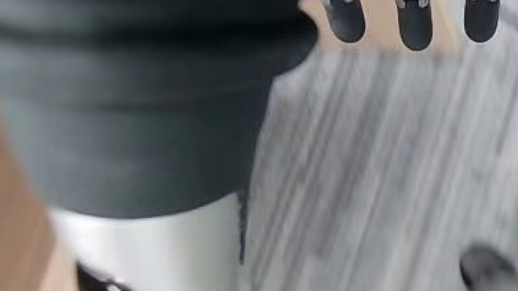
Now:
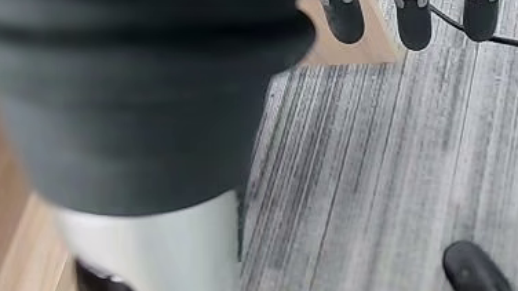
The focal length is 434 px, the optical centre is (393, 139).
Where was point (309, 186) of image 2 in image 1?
[355, 177]
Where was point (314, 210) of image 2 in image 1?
[358, 202]
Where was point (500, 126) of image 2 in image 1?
out of view
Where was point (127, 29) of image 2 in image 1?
on the gripper
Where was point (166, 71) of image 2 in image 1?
on the gripper
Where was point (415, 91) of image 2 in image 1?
[472, 86]
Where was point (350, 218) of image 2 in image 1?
[393, 216]
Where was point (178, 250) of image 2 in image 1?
on the gripper
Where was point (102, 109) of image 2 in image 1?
on the gripper
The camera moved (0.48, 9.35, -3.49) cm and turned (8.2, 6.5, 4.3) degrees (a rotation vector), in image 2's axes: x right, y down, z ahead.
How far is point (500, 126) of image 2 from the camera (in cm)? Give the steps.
Match in image 1: out of view, so can't triangulate
Depth by eye ≈ 69.3 cm
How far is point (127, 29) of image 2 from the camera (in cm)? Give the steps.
Match in image 1: it moves with the camera, so can't triangulate
Depth by eye ≈ 5.0 cm
